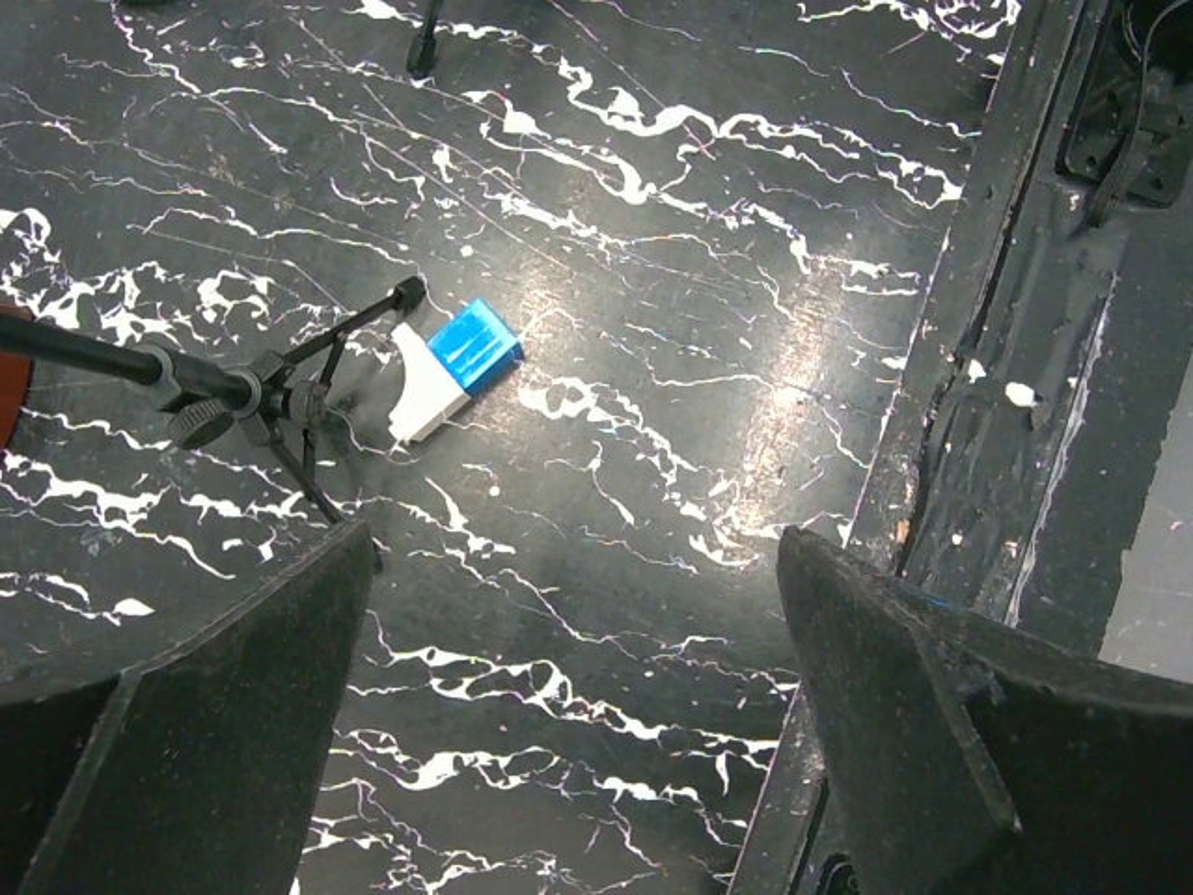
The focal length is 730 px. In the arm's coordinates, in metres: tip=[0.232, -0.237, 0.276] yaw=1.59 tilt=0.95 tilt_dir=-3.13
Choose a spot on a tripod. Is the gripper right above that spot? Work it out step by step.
Tripod: pixel (209, 399)
Spot straight below the gripper: (571, 521)
Offset right in the image ≈ -0.129 m
Offset up in the image ≈ 0.043 m
Image right, in the arm's axes = (cos(yaw), sin(yaw)) = (cos(1.59), sin(1.59)) = (-0.019, 1.000)
Image up, in the arm's axes = (-sin(yaw), cos(yaw)) = (-1.000, -0.019)
Move = offset right × image right + offset up × image up = -0.129 × (-0.019, 1.000) + 0.043 × (-1.000, -0.019) = (-0.041, -0.130) m
Target = tip + move = (0.232, -0.237) + (-0.041, -0.130) = (0.191, -0.367) m
Distance to move = √((-0.041)² + (-0.130)²) = 0.136 m
Lined up (within 0.02 m)? 0.136 ≥ 0.02, so no
